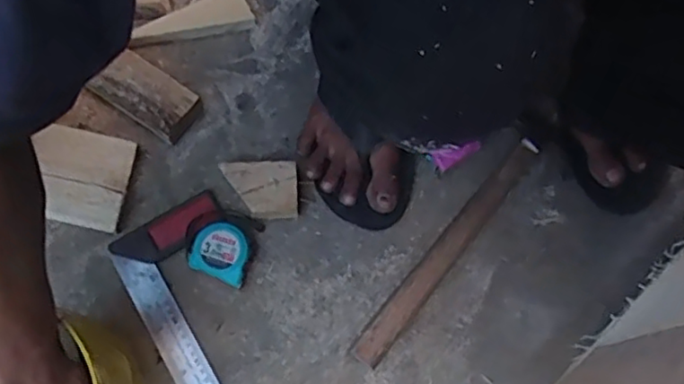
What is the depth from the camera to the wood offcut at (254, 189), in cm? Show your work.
Opposite edges: (219, 169), (297, 169)
Actual size across the view ≈ 8.3 cm
Size in the image = 297 - 219 = 78 px
Focal length ≈ 640 px
Distance from the camera = focal length * actual size / size in the image = 640 * 8.3 / 78 = 68.1 cm
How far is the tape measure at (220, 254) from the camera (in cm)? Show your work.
Opposite edges: (187, 230), (251, 255)
Actual size across the view ≈ 7.3 cm
Size in the image = sqrt((251 - 187)^2 + (255 - 230)^2) = 69 px
Distance from the camera = focal length * actual size / size in the image = 640 * 7.3 / 69 = 67.7 cm
